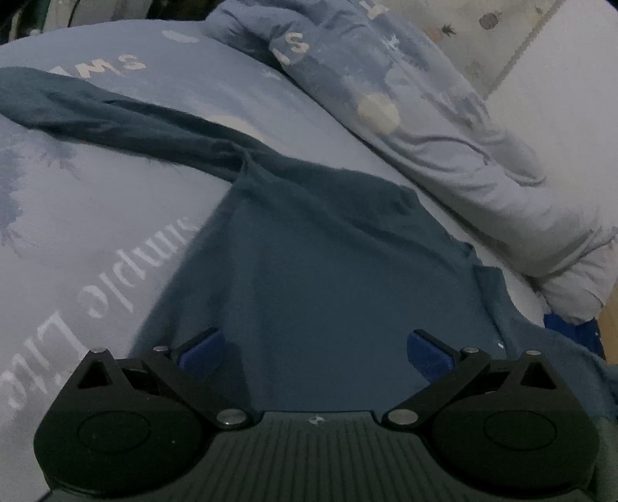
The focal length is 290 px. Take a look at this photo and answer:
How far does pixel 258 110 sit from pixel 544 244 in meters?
0.67

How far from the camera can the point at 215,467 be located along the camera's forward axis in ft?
0.15

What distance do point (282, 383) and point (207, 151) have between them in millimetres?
190

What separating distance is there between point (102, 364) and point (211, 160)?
7.67 inches

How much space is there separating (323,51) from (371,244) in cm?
41.8

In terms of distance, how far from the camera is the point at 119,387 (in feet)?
0.21

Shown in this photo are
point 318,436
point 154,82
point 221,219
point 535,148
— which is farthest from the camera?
point 535,148

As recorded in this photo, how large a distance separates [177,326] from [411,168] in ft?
1.57

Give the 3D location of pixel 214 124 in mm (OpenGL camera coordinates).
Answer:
(-99, 136, -243)

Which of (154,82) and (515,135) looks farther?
(515,135)

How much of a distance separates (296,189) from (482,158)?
476mm

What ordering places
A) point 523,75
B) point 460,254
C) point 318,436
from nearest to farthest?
1. point 318,436
2. point 460,254
3. point 523,75

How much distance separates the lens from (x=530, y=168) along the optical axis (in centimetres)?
64.8

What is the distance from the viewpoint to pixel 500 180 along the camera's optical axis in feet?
1.63

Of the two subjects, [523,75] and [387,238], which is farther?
[523,75]

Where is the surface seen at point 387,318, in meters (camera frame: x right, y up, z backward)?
(0.058, -0.043, -0.233)

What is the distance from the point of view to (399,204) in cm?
36.3

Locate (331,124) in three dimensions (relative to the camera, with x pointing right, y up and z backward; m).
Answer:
(0.026, 0.247, -0.466)

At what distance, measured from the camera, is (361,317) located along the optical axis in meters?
0.22

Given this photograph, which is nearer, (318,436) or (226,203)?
(318,436)

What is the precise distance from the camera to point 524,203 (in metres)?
0.49

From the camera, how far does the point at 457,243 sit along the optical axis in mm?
458

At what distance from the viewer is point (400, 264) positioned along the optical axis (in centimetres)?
28.9
